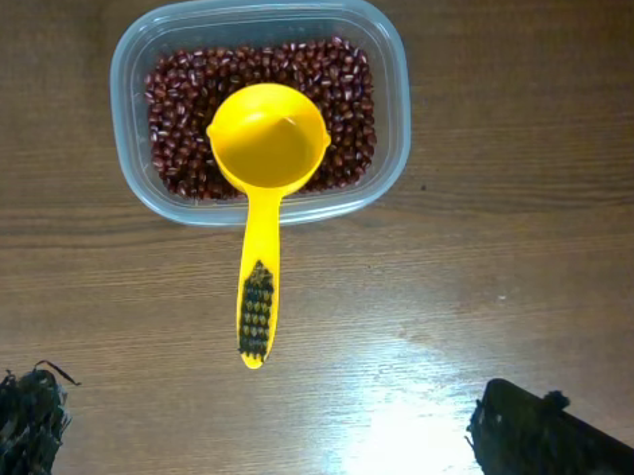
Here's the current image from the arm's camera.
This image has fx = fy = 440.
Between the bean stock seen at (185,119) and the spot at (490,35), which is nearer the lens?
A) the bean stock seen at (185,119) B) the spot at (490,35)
A
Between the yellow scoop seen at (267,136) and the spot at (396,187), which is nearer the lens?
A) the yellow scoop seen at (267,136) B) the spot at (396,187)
A
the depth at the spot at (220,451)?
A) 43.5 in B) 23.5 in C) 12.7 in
C
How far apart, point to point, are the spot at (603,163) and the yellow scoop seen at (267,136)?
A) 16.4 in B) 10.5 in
B
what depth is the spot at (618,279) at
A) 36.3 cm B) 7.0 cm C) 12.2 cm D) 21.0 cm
A
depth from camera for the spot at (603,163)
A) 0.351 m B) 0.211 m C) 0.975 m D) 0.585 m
A
